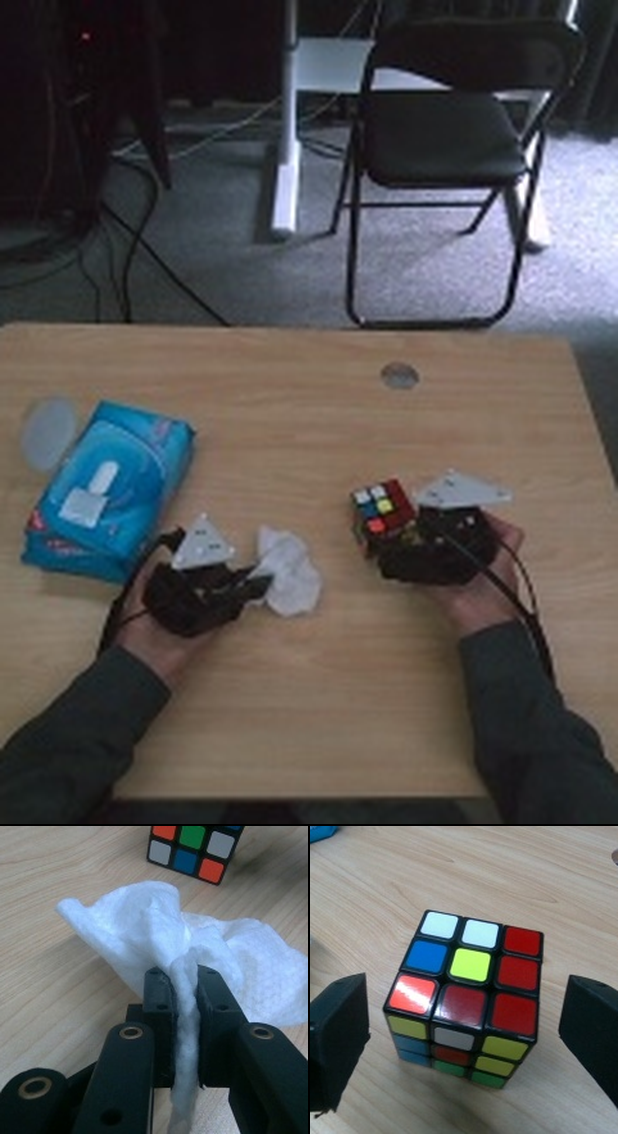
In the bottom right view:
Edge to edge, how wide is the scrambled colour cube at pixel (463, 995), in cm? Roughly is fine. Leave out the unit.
5

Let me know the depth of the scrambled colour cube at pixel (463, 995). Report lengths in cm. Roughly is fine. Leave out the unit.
9

